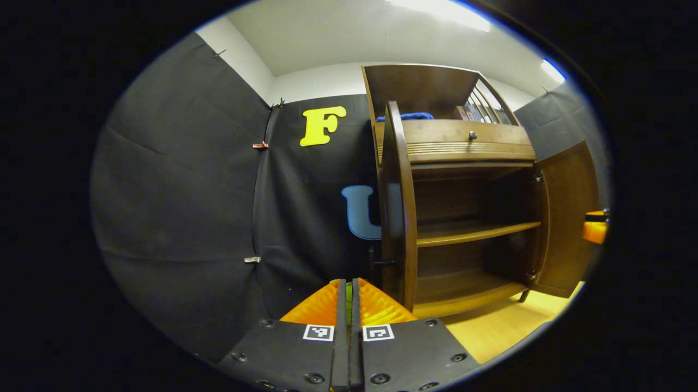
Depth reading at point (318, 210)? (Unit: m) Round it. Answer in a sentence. The distance between the camera and point (318, 210) comes out to 0.95 m.
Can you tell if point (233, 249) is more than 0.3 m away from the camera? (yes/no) yes
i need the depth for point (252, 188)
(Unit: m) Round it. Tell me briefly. The depth of point (252, 188) is 0.88 m.
